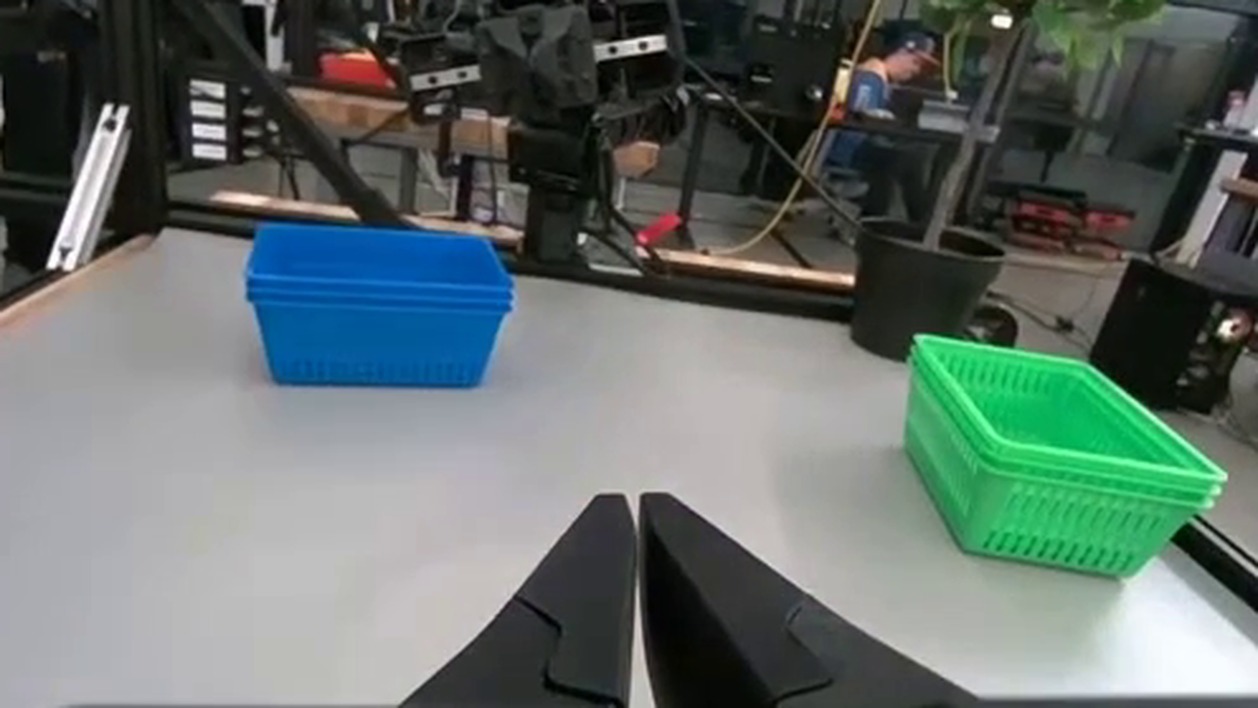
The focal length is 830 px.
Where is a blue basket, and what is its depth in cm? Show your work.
Location: (379, 300)
Endpoints: (252, 304), (511, 304)
Span in the image = 511 - 252 = 259 px
Physical span: about 14.6 cm
Distance = focal length * physical span / span in the image = 830 * 14.6 / 259 = 46.8 cm
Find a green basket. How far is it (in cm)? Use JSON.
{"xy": [1066, 480], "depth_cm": 39.5}
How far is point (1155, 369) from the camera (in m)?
3.156
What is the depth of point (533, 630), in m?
0.069
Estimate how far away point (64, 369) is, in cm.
47.7
